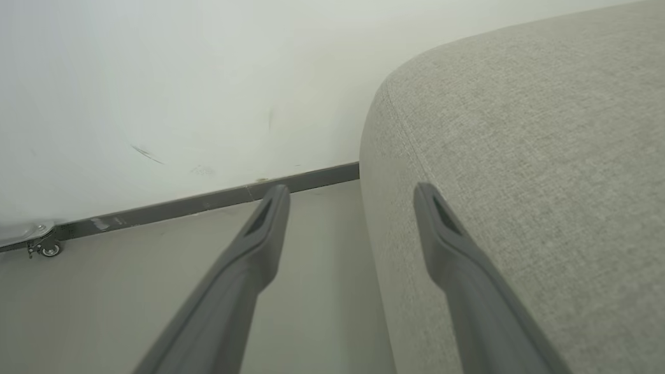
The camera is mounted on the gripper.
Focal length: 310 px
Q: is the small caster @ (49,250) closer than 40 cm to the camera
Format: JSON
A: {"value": false}
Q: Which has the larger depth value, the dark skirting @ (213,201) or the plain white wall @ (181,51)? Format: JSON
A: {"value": "dark skirting"}
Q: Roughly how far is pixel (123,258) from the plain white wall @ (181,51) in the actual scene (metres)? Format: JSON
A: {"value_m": 0.458}
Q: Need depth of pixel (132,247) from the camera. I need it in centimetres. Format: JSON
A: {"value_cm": 70.4}
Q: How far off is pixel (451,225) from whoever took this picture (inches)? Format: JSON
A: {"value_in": 3.7}
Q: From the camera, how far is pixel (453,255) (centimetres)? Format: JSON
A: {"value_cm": 8.3}
